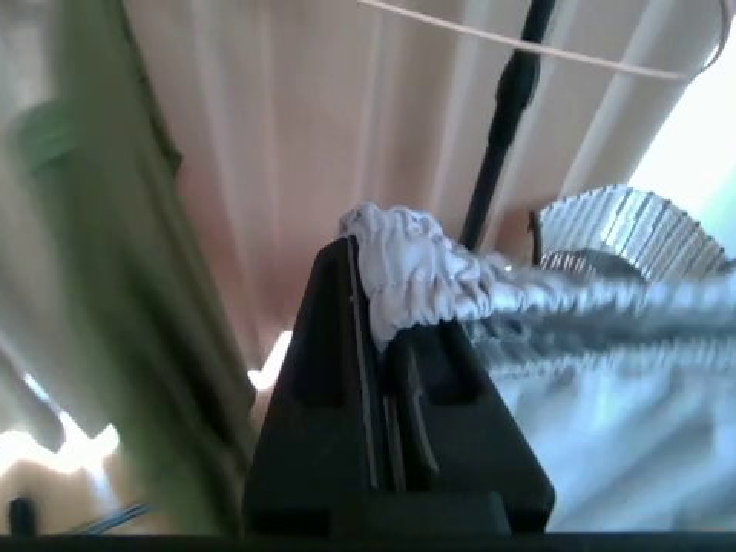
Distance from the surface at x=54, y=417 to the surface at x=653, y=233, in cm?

115.0

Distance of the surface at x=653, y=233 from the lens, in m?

0.974

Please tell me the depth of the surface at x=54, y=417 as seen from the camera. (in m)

0.865

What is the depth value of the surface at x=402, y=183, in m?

0.865

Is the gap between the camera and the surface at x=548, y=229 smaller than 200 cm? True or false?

True.

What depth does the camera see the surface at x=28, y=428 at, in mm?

843

